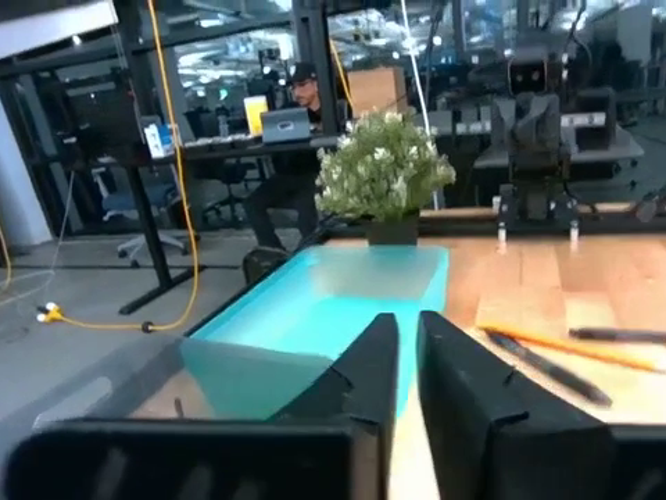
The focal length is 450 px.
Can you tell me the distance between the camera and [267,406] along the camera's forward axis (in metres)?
0.348

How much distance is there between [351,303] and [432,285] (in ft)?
0.479

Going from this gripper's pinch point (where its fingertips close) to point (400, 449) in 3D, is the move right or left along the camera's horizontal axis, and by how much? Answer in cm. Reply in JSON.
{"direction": "right", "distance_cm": 3.1}

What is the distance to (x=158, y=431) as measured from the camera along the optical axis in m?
0.037

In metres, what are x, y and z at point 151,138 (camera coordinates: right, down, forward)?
(-0.876, -0.544, 2.259)

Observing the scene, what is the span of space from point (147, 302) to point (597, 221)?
9.380 feet

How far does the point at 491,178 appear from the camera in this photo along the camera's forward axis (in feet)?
3.446

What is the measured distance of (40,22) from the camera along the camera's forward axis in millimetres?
3909

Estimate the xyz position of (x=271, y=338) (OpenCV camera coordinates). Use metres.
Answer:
(-0.066, 0.096, 0.497)

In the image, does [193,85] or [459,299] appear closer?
[459,299]

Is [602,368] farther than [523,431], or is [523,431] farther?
[602,368]

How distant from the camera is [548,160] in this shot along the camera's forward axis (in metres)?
0.642

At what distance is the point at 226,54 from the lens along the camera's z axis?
3487mm

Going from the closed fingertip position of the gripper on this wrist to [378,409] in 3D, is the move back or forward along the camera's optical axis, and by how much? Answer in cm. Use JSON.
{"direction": "back", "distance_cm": 4.7}

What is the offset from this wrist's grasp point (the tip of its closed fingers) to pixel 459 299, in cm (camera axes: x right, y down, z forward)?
(13.5, 3.9, 42.3)

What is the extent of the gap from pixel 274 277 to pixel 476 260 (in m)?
0.301

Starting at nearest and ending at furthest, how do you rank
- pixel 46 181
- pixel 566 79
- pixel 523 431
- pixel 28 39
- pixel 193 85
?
pixel 523 431
pixel 566 79
pixel 193 85
pixel 28 39
pixel 46 181

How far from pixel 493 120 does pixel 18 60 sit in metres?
4.849

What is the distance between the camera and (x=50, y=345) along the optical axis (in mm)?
2630

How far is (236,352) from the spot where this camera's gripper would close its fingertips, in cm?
25.0

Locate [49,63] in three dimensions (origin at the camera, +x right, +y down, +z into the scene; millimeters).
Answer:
(-2407, -1590, 4006)

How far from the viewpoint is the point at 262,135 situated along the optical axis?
6.835ft

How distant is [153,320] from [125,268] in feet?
3.964

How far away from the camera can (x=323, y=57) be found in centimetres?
116.7

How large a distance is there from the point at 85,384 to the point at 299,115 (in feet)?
5.725

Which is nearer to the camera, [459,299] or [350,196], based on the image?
[459,299]

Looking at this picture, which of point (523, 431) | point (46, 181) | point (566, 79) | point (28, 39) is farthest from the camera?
point (46, 181)
